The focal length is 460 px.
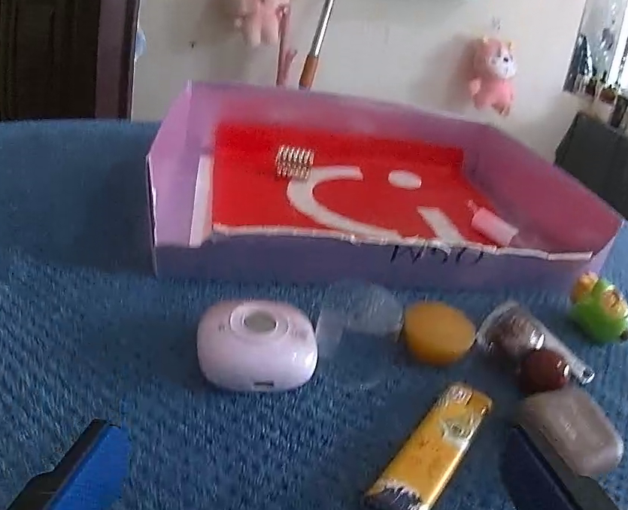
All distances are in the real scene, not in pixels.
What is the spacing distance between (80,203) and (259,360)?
20.9 centimetres

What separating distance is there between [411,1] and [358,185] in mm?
1075

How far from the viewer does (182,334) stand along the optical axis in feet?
0.690

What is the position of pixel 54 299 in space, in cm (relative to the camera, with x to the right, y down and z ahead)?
(-13.4, 2.0, 21.3)

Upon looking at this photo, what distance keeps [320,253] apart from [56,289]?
0.143 meters

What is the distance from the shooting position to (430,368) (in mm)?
218

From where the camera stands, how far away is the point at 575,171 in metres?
1.426

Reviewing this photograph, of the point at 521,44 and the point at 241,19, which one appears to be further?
the point at 521,44

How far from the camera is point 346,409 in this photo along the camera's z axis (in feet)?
0.616

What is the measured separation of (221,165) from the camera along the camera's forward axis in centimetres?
39.9

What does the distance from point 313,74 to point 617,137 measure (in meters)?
0.974

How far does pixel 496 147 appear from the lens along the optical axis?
1.450ft

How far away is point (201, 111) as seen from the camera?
0.406m

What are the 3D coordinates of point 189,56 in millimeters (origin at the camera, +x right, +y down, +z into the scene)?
(-354, -577, 1219)

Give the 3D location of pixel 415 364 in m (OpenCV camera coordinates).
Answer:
(0.050, 0.053, 0.220)

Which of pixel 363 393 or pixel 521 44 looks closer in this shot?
pixel 363 393

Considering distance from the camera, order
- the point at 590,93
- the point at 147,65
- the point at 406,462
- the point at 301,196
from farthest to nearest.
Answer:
the point at 590,93, the point at 147,65, the point at 301,196, the point at 406,462

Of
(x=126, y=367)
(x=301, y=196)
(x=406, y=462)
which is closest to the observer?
(x=406, y=462)

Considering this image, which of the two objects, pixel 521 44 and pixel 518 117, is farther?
pixel 518 117

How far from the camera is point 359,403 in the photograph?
7.55 inches

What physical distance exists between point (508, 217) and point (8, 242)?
0.405 meters

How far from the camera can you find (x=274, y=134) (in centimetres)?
42.5

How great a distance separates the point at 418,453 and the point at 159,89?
1329 mm
